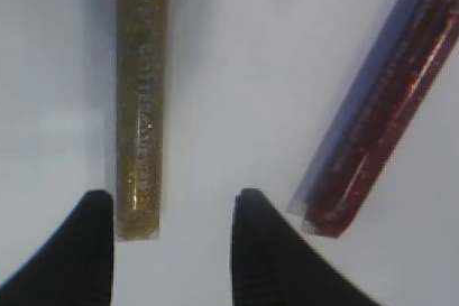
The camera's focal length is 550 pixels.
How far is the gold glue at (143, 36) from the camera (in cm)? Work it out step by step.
Actual size ≈ 1.4 cm
Endpoints: (116, 36), (166, 37)
Size in the image = √((166 - 116)² + (37 - 36)²) = 50 px
Depth = focal length · actual size / size in the image = 550 · 1.4 / 50 = 15.4 cm
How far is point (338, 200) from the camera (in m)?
0.17
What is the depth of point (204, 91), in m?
0.17
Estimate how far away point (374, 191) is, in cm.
18.8
